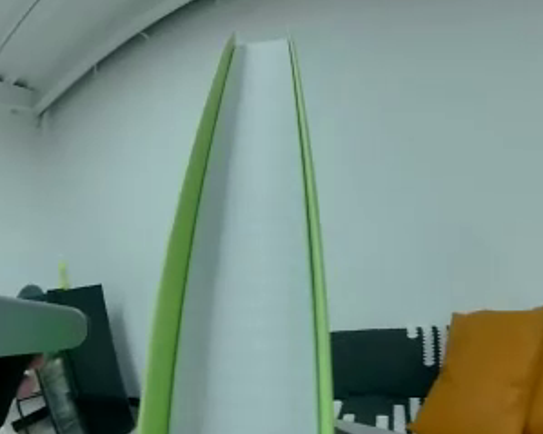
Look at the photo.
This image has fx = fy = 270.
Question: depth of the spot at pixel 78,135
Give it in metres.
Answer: 2.06 m.

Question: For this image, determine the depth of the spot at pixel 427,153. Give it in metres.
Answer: 1.20 m.

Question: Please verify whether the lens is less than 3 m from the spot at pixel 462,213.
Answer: Yes.

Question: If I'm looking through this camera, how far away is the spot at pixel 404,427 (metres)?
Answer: 0.75 m.

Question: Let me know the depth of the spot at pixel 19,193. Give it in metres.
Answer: 1.96 m.

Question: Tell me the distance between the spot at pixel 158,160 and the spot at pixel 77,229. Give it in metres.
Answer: 0.98 m.

